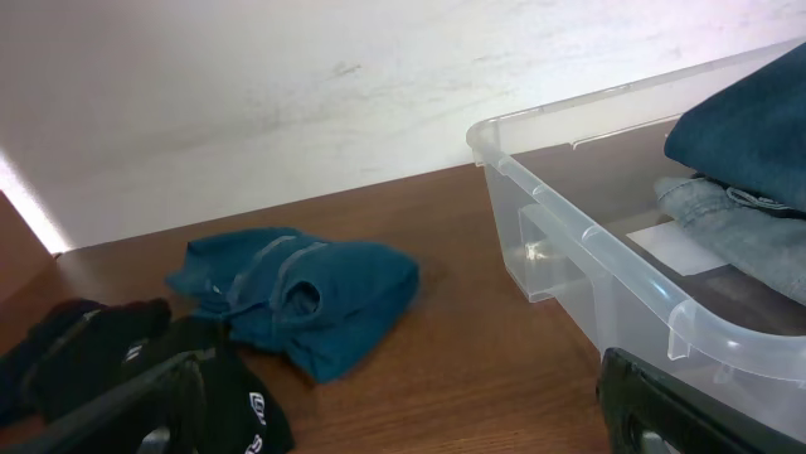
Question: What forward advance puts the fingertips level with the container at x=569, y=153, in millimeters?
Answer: 288 millimeters

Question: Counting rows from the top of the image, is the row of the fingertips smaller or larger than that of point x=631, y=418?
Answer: Smaller

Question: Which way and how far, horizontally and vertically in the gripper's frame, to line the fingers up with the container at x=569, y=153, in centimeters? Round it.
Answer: Right by 15 centimeters, down by 3 centimeters

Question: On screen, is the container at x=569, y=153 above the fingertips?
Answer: Yes

